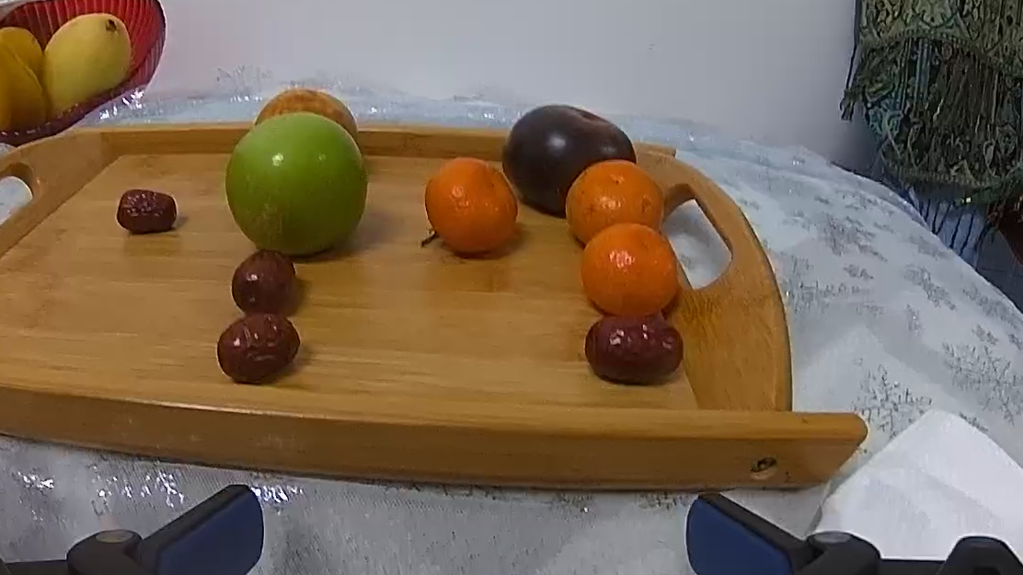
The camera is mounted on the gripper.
To drag a selection box from the center of the dark purple fruit located at (635,350) to the center of the green apple in top-origin pixel coordinates, would the y displacement be positive or negative?
a) positive
b) negative
Answer: b
Rotating the picture 90 degrees counterclockwise, which would sit farther left, the green apple or the dark purple fruit located at (635,350)?
a) the dark purple fruit
b) the green apple
Answer: b
Filling the blank in 'the dark purple fruit located at (635,350) is to the ___ of the green apple', which word makes it true, left or right?
a) right
b) left
Answer: a
If I poke the green apple on its right side, will it slide toward the centre of the photo?
a) no
b) yes
Answer: a
